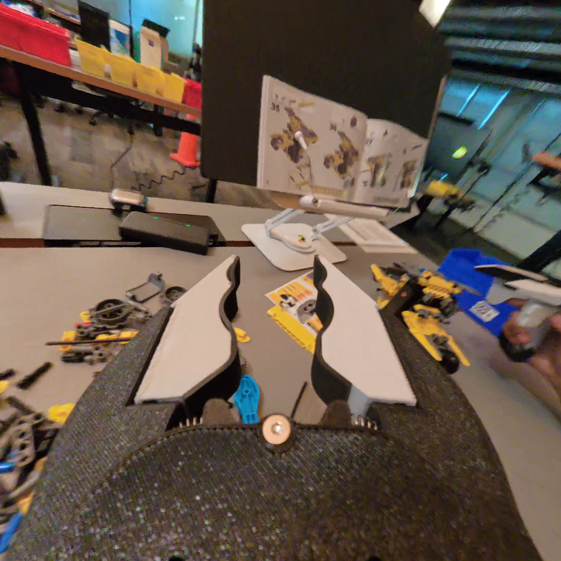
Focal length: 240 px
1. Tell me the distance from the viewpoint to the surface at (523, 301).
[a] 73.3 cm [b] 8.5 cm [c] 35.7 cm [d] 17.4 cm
[c]
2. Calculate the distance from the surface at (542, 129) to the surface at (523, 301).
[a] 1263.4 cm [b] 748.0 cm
[b]
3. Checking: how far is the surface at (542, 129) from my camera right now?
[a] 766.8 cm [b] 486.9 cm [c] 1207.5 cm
[b]
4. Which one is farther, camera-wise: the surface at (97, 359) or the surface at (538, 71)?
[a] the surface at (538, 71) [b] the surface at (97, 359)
[a]
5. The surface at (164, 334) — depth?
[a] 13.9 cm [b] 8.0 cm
[b]
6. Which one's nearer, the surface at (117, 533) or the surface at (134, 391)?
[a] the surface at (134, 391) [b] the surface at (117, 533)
[b]
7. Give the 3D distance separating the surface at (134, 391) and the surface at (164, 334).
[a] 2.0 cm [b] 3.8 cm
[a]
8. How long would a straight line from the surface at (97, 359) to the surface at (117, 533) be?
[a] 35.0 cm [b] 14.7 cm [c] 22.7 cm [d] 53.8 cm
[c]
